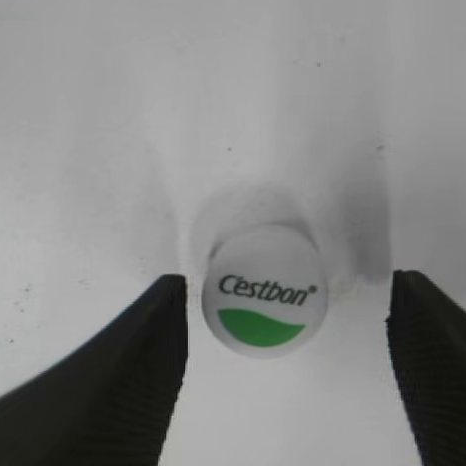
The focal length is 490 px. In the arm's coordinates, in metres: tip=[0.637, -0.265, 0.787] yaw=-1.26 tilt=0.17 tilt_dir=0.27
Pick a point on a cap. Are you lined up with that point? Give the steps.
Cap: at (261, 301)
Going straight down, the gripper lands at: (291, 310)
Offset right in the picture ≈ -0.006 m
Offset up in the picture ≈ 0.007 m
Picture right, in the arm's axes = (cos(yaw), sin(yaw)) = (cos(-1.26), sin(-1.26)) = (0.306, -0.952)
Picture up, in the arm's axes = (-sin(yaw), cos(yaw)) = (0.952, 0.306)
Move = offset right × picture right + offset up × picture up = -0.006 × (0.306, -0.952) + 0.007 × (0.952, 0.306) = (0.005, 0.008) m
New position = tip + move = (0.637, -0.265) + (0.005, 0.008) = (0.642, -0.257) m
Distance to move = √(0.005² + 0.008²) = 0.009 m
Lined up (within 0.02 m)? 0.009 < 0.02, so yes
